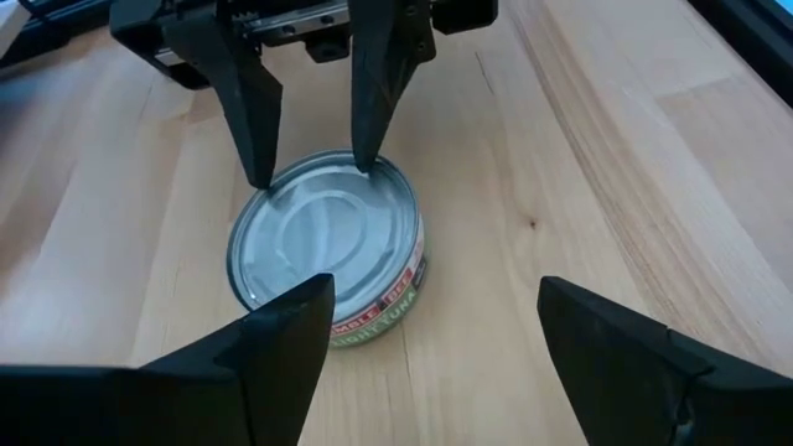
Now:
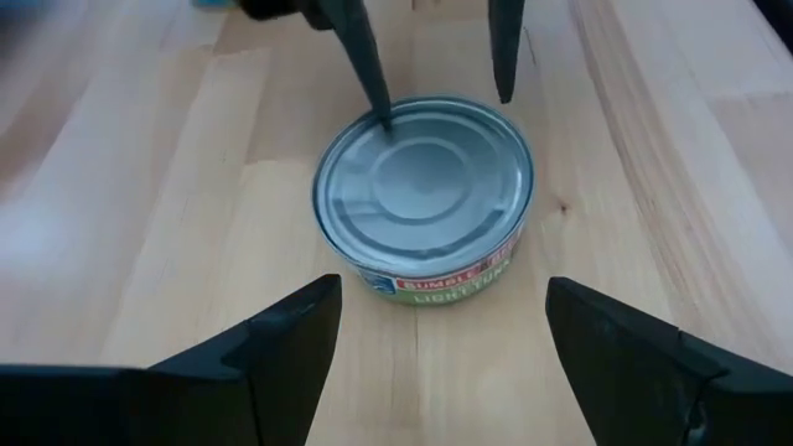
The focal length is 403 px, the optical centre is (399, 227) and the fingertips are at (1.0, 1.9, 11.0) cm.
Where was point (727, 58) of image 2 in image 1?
[667, 55]
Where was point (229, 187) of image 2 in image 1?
[217, 246]
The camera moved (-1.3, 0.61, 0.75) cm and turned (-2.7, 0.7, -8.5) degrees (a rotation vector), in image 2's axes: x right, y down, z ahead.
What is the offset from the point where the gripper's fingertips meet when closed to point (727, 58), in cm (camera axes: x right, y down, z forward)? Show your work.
Same point in image 1: (667, 55)
Lens distortion: small
Corrected for the turn = (667, 55) rotated by (2.7, -0.7, 8.5) degrees = (689, 76)
Shift in x = 689 - 727 = -38 px
Pixels from centre = 689 - 399 = 290 px
Depth = (focal length × move right - pixels from centre × move ahead) / shift = (403 × (-1.3) - 290 × 0.75) / (-38) = (-523.9 - 217.5) / (-38) = -741.4 / (-38) = 19.5 cm
Right of the camera ≈ 16.1 cm
Down from the camera ≈ -8.3 cm
From the fingertips = (right, down, depth) - fingertips = (16.1, -8.3, 19.5) - (1.0, 1.9, 11.0) = (15.1, -10.2, 8.5) cm
Would closing now pinch that exact spot? no
